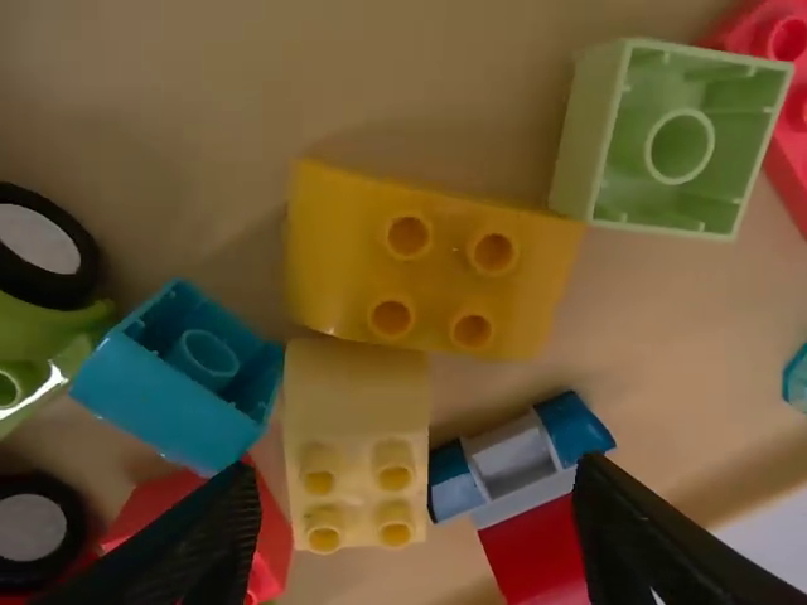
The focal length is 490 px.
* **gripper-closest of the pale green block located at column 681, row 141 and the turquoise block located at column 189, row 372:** the turquoise block
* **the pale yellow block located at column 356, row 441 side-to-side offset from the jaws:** left by 0.5 inches
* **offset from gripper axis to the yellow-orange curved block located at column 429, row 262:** right by 0.1 inches / up by 1.5 inches
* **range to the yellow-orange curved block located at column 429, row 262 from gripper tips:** 1.7 inches
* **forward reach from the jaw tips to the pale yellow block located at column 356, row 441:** 0.6 inches
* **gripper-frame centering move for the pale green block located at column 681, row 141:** right by 2.0 inches / up by 2.4 inches
